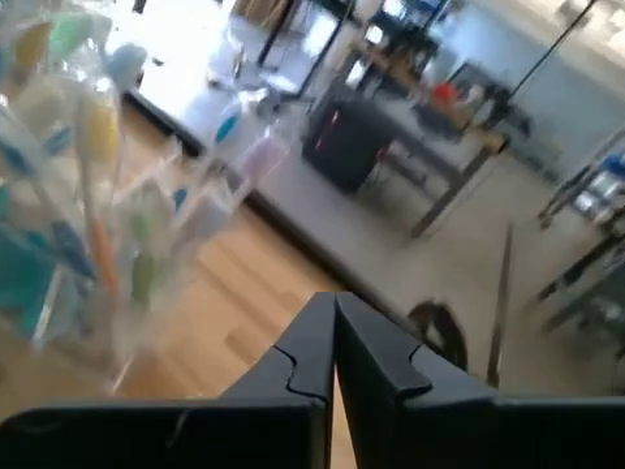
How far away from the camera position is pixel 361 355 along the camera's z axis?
0.077m

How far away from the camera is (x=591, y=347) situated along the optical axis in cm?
304.6

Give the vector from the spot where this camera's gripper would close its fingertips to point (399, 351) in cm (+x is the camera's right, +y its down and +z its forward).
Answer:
(0.8, 0.1, -3.7)

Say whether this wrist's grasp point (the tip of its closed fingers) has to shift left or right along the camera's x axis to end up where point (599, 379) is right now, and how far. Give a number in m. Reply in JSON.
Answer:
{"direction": "right", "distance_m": 1.941}

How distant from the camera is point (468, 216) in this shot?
149.50 inches

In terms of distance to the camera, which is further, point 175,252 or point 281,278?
point 281,278

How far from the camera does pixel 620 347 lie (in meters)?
2.921

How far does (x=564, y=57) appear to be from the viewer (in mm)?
3495

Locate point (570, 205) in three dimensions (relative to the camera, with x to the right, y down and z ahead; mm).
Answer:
(2178, -247, 3616)

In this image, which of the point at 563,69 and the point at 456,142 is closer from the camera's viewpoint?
the point at 456,142

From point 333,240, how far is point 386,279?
14.15 inches

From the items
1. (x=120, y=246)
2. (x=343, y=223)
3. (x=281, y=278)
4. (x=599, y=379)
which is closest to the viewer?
(x=120, y=246)

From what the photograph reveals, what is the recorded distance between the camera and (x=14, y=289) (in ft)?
0.805

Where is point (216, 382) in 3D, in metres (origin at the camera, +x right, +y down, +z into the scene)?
(-0.074, 0.114, 0.323)

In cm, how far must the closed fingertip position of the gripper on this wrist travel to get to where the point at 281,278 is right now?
36.3

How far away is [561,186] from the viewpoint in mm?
3667

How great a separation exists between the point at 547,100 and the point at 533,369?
229.3 cm

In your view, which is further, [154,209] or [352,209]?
[352,209]

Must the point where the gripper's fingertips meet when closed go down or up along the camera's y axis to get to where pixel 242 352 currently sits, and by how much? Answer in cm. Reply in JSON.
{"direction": "down", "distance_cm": 8.2}

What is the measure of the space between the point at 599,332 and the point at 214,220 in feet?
11.664

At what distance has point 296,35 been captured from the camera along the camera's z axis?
386.0 centimetres

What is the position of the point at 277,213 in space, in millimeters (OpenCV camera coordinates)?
(-44, -27, 531)

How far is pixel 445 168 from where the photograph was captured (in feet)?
10.385

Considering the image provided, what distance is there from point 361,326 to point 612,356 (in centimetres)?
362.0

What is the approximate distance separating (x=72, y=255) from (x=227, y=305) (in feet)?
0.569

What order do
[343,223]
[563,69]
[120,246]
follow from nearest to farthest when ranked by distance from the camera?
[120,246] → [343,223] → [563,69]

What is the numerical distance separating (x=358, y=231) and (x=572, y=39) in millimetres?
2539
